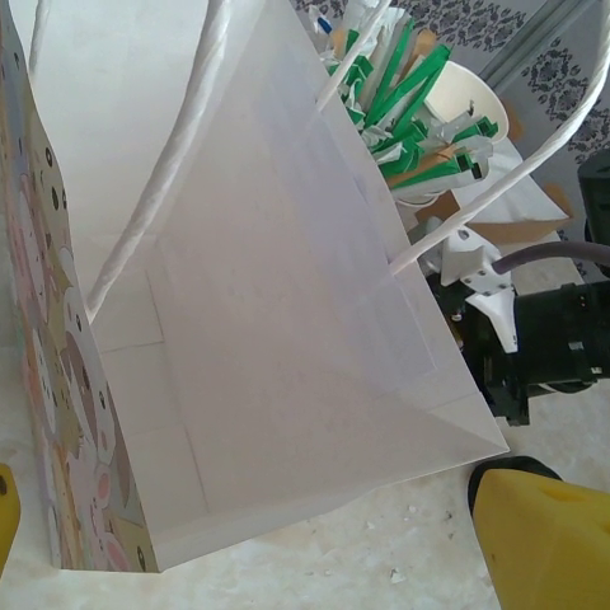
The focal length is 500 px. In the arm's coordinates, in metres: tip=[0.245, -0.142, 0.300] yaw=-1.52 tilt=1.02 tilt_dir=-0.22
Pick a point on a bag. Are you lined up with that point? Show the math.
Bag: at (343, 388)
Going straight down, the gripper lands at: (72, 557)
Error right in the picture ≈ 0.079 m
Error up in the picture ≈ 0.060 m
Picture right, in the arm's axes = (cos(yaw), sin(yaw)) = (cos(-1.52), sin(-1.52)) = (0.051, -0.999)
Picture up, in the arm's axes = (-sin(yaw), cos(yaw)) = (0.999, 0.051)
Move = error right * picture right + error up * picture up = 0.079 * (0.051, -0.999) + 0.060 * (0.999, 0.051) = (0.064, -0.076) m
Goal = tip + move = (0.245, -0.142) + (0.064, -0.076) = (0.309, -0.218) m
Distance to move = sqrt(0.064^2 + (-0.076)^2) = 0.099 m
Lined up (within 0.02 m)? 0.099 >= 0.02, so no
